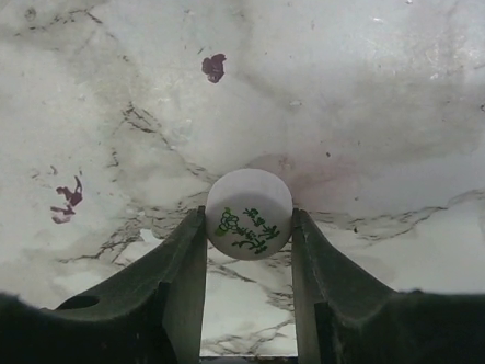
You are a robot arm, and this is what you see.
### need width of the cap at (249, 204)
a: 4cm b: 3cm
b

